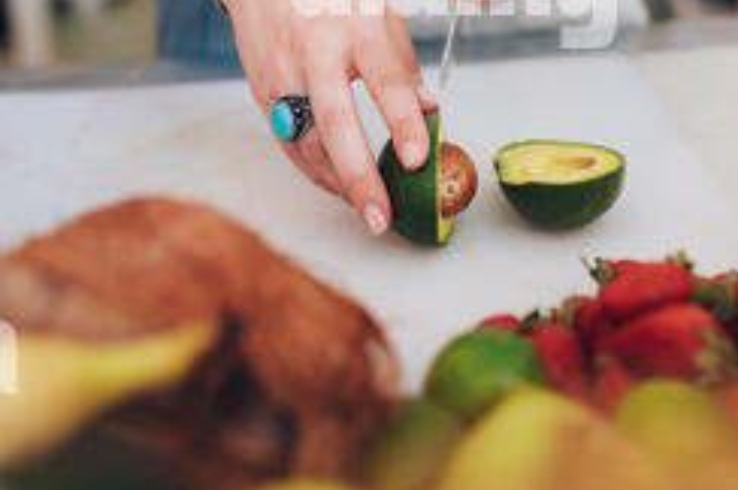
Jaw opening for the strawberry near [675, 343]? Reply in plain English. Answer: The physical width of the strawberry near [675, 343] comes out to 33 mm.
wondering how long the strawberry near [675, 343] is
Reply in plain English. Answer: In real life, the strawberry near [675, 343] is about 58 mm long.
